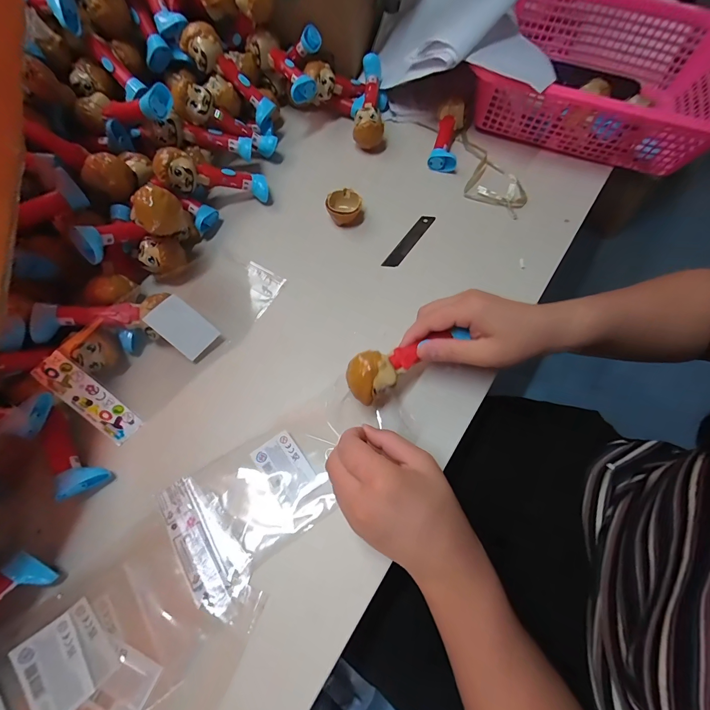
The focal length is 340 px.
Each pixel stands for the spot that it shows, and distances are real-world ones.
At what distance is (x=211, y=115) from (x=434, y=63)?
0.919 ft

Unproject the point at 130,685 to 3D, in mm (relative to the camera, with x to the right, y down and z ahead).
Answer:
(-164, 242, 249)

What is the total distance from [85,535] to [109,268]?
0.832 ft

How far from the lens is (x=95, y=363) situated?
1.063 feet

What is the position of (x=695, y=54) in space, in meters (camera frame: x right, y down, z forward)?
(0.501, -0.441, 0.500)

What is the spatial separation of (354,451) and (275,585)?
13.6 centimetres

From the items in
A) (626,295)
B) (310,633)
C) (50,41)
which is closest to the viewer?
(310,633)

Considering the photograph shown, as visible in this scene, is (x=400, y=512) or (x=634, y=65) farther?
(x=634, y=65)

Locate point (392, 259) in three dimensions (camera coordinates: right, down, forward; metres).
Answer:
(0.045, -0.114, 0.407)

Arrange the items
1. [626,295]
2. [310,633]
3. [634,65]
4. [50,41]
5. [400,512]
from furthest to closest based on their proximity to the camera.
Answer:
1. [634,65]
2. [50,41]
3. [626,295]
4. [310,633]
5. [400,512]

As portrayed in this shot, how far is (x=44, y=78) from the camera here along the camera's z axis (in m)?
0.34

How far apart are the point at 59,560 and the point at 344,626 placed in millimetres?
240

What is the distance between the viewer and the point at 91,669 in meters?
0.25

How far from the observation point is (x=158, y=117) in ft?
1.24

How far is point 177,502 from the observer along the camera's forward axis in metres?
0.30

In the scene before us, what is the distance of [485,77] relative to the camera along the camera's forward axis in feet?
1.34

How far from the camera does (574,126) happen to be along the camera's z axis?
435 millimetres

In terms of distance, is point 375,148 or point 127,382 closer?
point 127,382

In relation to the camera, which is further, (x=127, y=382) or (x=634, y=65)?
(x=634, y=65)

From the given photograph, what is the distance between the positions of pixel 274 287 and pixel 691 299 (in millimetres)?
417

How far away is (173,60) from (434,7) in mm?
433

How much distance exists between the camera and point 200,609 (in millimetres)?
267

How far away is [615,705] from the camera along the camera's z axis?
0.27 meters
